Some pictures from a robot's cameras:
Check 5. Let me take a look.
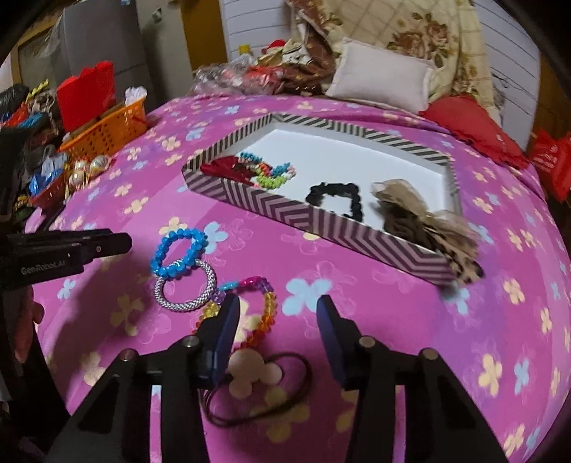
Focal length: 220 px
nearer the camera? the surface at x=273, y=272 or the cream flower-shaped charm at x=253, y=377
The cream flower-shaped charm at x=253, y=377

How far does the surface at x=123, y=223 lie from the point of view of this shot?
251 mm

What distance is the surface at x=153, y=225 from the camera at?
241 mm

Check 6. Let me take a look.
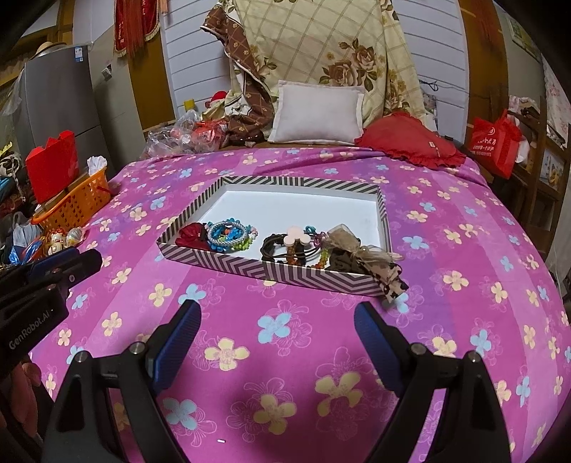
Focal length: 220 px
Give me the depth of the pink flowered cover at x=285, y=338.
209 mm

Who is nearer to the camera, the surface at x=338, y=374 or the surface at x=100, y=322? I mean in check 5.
The surface at x=338, y=374

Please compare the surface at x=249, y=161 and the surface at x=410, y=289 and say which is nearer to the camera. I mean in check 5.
The surface at x=410, y=289

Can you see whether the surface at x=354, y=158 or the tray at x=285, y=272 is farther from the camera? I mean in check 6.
The surface at x=354, y=158

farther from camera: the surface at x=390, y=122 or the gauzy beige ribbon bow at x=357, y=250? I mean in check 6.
The surface at x=390, y=122

